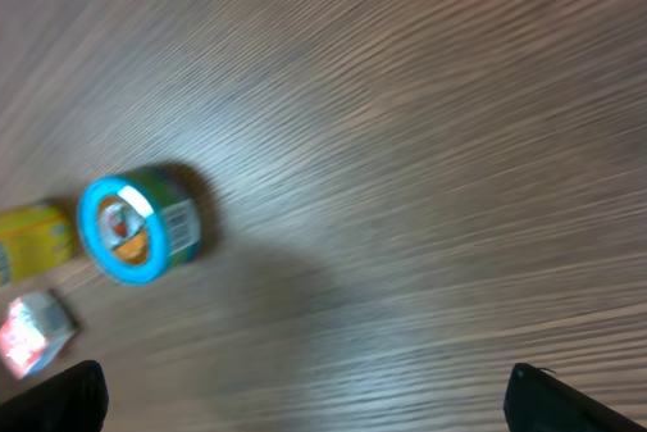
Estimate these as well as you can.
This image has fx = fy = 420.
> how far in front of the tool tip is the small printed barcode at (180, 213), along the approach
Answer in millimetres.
166 millimetres
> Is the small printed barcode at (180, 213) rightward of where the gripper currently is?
no
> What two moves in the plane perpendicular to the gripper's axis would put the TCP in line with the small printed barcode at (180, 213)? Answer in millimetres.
left 79 millimetres, then down 27 millimetres
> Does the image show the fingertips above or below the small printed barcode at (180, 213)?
below
